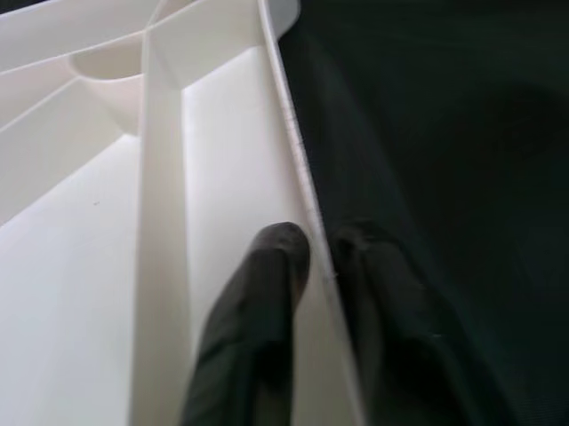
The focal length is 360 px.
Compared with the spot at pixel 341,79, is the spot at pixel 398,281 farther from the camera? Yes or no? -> No.
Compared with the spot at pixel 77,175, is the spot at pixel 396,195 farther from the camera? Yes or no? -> No.
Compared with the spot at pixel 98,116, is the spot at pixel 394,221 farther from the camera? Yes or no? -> No.
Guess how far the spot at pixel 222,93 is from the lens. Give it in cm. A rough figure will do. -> 20 centimetres.
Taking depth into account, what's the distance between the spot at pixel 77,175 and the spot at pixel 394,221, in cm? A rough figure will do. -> 17 centimetres.
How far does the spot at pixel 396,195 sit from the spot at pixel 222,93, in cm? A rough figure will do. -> 11 centimetres.
